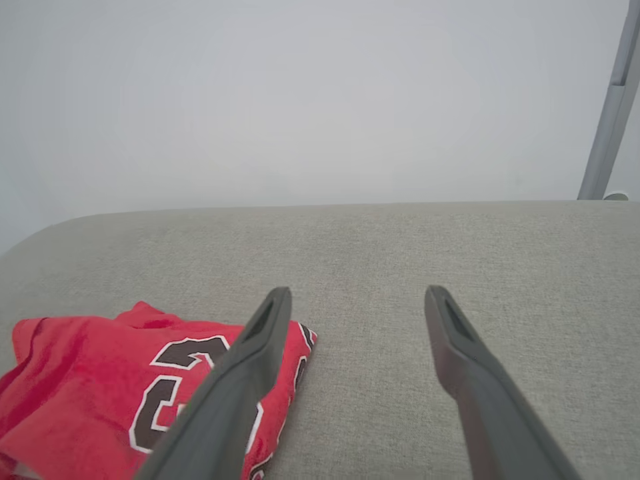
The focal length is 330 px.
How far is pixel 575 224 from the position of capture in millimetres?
345

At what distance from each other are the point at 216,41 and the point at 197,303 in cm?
44.5

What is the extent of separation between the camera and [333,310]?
297 mm

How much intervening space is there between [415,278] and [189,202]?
2.038ft

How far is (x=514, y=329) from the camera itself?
0.25 metres

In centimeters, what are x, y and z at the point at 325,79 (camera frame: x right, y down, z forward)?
(1.0, -26.4, 54.6)

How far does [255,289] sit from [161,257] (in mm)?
170

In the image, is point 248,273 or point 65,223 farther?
point 65,223

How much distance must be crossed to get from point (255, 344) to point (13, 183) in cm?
113.9

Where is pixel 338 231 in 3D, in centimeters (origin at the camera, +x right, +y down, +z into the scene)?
(2.3, -1.0, 40.3)

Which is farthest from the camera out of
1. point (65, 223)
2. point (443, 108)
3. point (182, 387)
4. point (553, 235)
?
point (65, 223)

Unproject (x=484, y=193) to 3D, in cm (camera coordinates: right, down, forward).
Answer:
(30.0, -8.5, 58.2)

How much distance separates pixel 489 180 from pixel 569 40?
22.9cm

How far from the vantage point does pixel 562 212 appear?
0.37 meters

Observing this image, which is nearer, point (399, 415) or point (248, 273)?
point (399, 415)

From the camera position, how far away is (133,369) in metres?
0.23

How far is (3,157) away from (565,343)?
1.18 m

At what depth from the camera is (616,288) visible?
0.851 feet

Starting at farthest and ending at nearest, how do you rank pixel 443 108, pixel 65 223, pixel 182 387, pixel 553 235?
pixel 65 223, pixel 443 108, pixel 553 235, pixel 182 387

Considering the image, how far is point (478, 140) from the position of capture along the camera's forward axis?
534 millimetres

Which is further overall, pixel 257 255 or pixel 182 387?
pixel 257 255

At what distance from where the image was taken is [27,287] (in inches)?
18.25

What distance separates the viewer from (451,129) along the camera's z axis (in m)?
0.54
